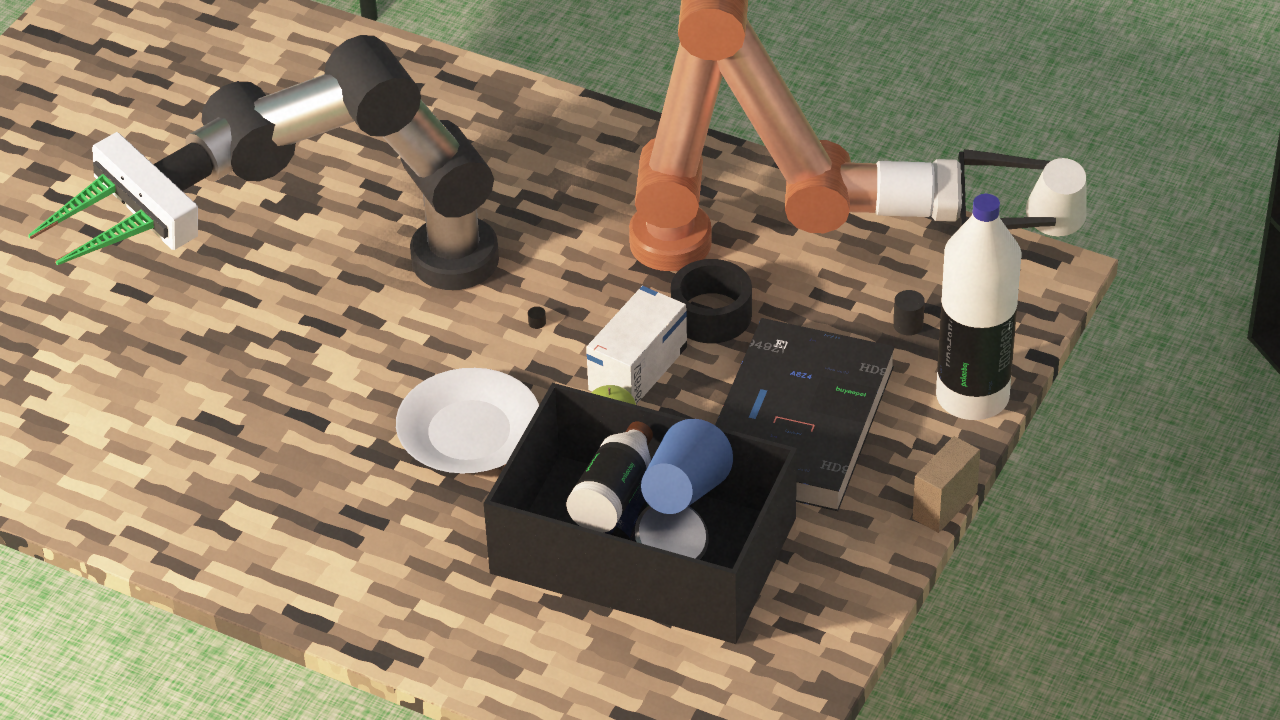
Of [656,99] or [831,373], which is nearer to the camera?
[831,373]

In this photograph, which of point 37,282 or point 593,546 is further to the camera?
point 37,282

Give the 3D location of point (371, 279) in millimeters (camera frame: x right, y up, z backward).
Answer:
(-336, 101, -4001)

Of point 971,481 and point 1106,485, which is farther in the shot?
point 1106,485

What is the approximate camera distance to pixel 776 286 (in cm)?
397.5

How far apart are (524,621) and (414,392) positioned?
1.214ft

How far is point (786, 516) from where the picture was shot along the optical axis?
3.654m

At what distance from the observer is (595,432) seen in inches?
146.59

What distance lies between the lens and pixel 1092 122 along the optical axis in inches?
205.90

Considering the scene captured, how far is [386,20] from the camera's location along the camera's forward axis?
214.86 inches

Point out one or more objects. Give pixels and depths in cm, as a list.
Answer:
- book (810, 401): 378.6 cm
- cap (536, 317): 392.1 cm

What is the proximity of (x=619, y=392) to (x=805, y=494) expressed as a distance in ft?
0.833

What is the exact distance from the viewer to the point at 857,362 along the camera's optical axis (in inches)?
150.76

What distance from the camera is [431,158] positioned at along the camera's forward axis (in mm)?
3837

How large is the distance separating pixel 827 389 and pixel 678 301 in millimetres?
212

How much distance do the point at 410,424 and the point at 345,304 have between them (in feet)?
0.786

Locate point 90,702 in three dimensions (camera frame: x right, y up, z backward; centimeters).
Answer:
(-76.1, -47.4, -443.1)

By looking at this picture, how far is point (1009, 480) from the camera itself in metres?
4.681
